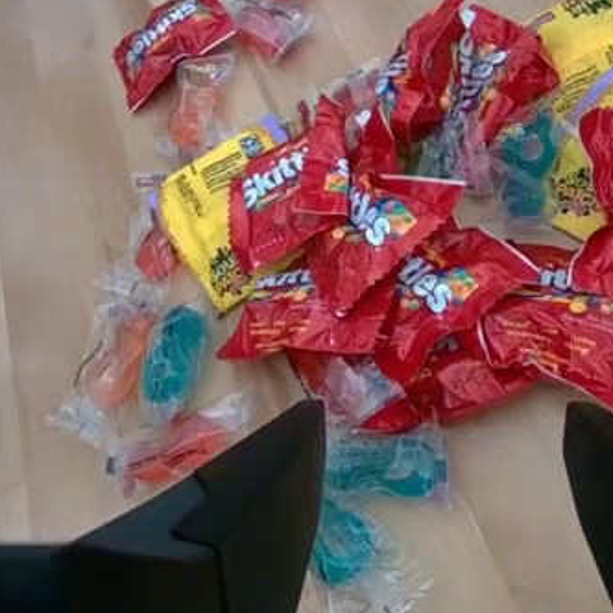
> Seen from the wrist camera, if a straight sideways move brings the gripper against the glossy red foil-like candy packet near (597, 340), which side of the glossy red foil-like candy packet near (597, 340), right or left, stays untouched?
right
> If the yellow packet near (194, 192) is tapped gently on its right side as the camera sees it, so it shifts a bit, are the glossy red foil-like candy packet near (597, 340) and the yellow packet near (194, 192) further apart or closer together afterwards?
further apart
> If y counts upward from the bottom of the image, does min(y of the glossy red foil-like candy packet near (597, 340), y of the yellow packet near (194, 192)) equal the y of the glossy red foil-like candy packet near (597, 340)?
yes
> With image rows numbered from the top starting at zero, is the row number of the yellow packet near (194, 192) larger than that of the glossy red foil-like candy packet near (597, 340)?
no
